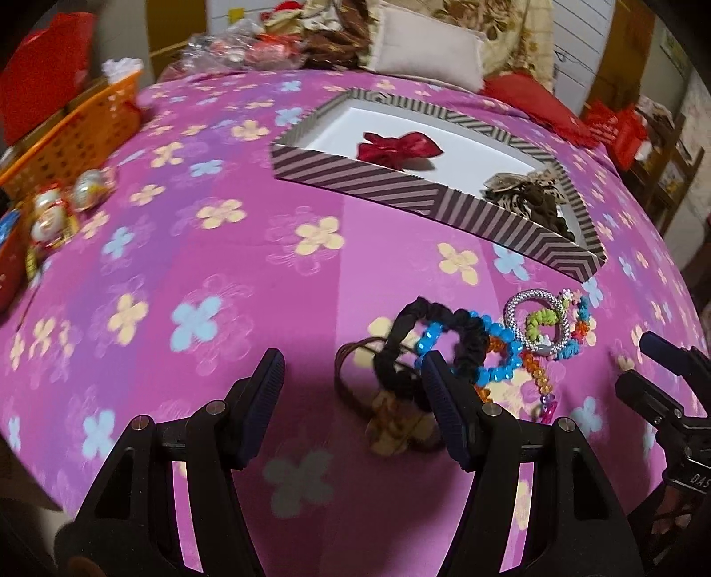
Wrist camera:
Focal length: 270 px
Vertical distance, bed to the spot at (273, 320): 0 mm
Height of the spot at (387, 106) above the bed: 16 mm
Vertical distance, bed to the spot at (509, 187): 29 mm
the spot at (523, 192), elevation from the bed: 24 mm
